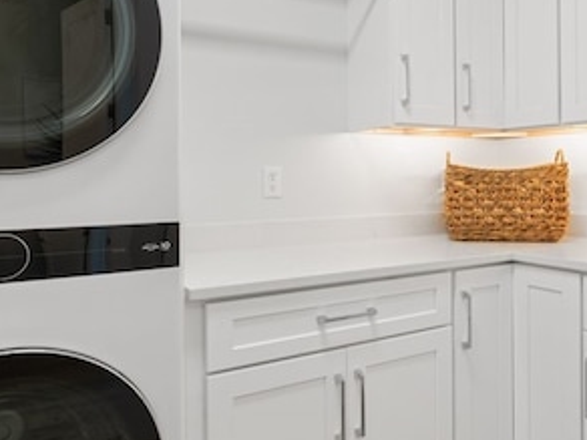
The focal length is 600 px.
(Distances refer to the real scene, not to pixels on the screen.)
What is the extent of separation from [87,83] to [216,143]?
3.17ft

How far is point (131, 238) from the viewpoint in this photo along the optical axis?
1293 millimetres

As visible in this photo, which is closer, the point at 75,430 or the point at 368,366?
the point at 75,430

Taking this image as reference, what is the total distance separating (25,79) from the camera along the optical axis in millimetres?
1169

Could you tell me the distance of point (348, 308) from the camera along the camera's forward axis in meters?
1.74

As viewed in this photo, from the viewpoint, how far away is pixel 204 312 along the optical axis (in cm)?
154

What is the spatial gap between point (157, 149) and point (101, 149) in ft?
0.38

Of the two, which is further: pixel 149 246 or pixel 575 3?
pixel 575 3

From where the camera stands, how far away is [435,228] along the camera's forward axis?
2.67 m

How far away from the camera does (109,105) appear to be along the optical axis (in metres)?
1.24

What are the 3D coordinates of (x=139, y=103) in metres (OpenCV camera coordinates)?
(-0.32, -0.25, 1.28)

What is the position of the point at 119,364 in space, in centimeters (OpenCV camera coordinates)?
(-35, 29, 130)

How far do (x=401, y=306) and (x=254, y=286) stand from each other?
0.52m

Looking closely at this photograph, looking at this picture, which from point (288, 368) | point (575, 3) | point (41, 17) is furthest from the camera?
point (575, 3)

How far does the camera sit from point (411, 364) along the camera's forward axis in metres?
1.87

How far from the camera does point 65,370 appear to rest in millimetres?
1247

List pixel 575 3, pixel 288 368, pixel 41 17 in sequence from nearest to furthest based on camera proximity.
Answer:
pixel 41 17 → pixel 288 368 → pixel 575 3

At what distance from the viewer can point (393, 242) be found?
7.99 ft

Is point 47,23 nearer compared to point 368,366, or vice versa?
point 47,23

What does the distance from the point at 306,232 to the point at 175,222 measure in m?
1.06

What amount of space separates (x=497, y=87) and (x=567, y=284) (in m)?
0.90

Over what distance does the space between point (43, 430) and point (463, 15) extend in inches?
76.0

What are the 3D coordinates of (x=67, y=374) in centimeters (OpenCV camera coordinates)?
(-44, 30, 125)
